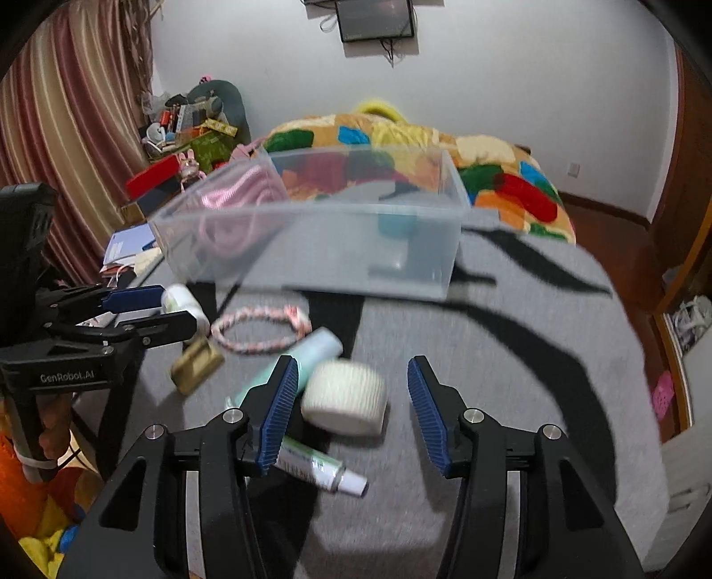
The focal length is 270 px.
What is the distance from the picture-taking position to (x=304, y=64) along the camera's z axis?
1189mm

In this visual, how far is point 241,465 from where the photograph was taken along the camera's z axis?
6.1 centimetres

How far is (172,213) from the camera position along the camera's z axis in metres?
0.21

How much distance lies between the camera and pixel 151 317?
13.3 centimetres

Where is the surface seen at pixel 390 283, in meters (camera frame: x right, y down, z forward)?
(0.028, -0.009, 0.191)

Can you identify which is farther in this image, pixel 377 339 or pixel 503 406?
pixel 377 339

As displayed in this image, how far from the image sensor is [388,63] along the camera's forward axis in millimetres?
1114

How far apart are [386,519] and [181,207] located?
11.57 inches

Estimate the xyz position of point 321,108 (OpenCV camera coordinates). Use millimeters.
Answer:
(-170, -1155, 1403)

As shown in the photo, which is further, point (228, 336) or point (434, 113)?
point (434, 113)

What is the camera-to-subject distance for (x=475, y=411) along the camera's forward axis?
0.246ft

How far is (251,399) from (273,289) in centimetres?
14.4

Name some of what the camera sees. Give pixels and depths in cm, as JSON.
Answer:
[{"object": "white tape roll", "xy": [345, 397], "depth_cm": 10.9}]

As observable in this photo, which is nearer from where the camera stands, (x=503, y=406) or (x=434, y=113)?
(x=503, y=406)

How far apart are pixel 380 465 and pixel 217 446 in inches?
3.41

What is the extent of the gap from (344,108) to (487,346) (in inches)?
66.67

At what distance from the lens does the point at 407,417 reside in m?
0.13

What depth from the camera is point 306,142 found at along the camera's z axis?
0.65 metres
